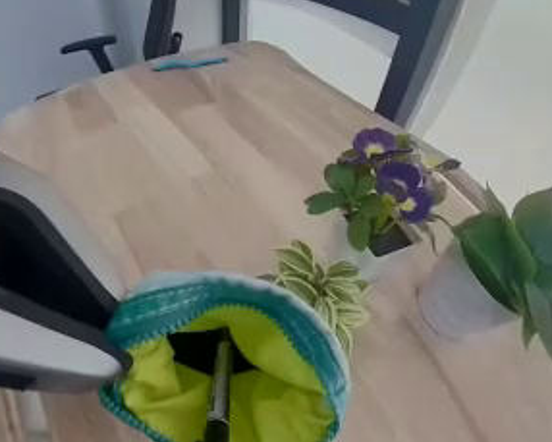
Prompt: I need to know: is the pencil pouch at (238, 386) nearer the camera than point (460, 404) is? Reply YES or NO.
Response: YES

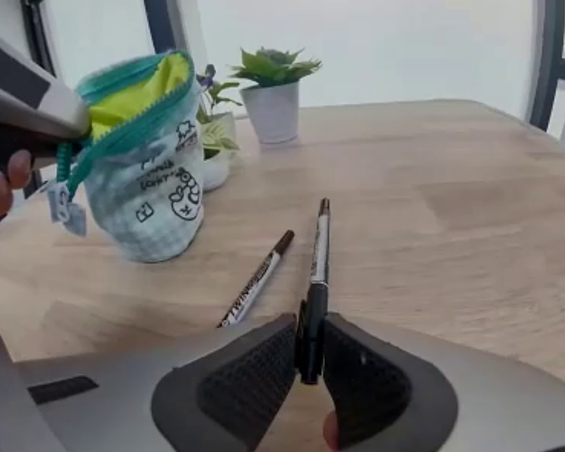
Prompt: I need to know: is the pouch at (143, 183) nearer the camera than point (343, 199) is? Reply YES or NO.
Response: YES

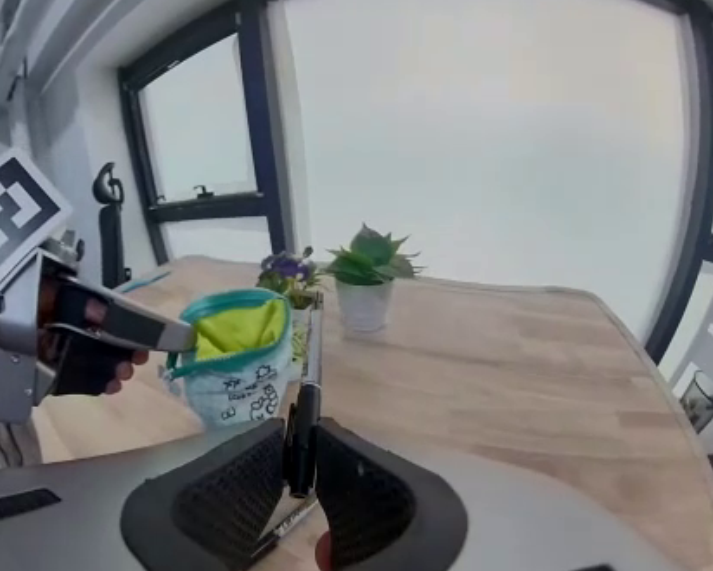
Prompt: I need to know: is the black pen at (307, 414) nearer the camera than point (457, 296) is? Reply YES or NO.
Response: YES

